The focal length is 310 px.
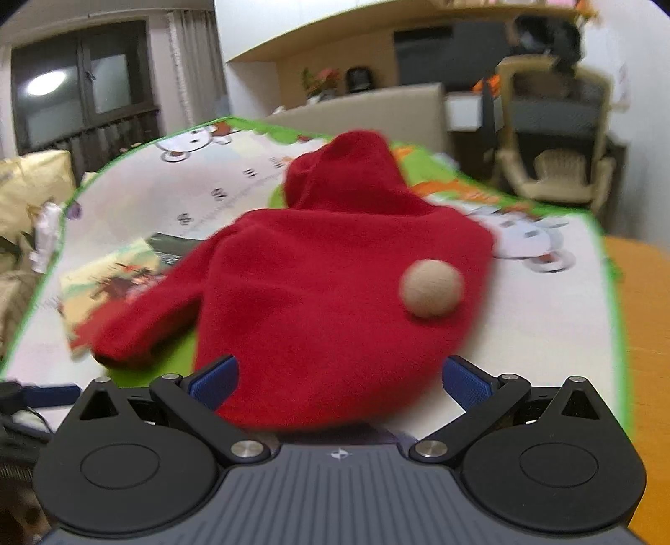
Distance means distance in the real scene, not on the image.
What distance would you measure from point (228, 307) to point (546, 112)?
45.49 inches

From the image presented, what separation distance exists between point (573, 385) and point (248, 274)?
0.278 m

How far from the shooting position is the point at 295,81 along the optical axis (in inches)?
80.18

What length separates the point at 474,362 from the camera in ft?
0.679

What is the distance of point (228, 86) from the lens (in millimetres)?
1827

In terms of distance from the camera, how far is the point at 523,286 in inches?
10.82

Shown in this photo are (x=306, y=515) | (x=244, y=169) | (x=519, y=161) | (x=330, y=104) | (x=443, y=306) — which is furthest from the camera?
(x=330, y=104)

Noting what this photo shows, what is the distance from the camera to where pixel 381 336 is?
201 millimetres

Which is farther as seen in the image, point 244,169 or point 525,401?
point 244,169

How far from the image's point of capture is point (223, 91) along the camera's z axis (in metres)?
2.380

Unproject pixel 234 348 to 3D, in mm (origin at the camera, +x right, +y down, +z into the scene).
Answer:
(-76, 46, 213)

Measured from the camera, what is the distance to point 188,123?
90.84 inches

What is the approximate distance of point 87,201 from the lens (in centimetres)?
53.4

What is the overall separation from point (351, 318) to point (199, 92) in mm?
3004

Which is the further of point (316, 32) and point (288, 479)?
point (316, 32)

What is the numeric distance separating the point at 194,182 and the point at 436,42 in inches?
63.93

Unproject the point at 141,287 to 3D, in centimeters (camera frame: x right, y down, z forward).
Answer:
(-30.5, 0.6, 41.1)

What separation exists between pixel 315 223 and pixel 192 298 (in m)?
0.170

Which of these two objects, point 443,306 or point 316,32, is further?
point 316,32

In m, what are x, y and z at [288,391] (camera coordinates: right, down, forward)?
(-0.031, 0.066, 0.182)

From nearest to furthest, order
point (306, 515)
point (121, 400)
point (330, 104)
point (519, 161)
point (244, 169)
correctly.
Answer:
1. point (306, 515)
2. point (121, 400)
3. point (244, 169)
4. point (519, 161)
5. point (330, 104)

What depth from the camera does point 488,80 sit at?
793 mm

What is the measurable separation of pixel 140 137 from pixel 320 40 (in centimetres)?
168.1
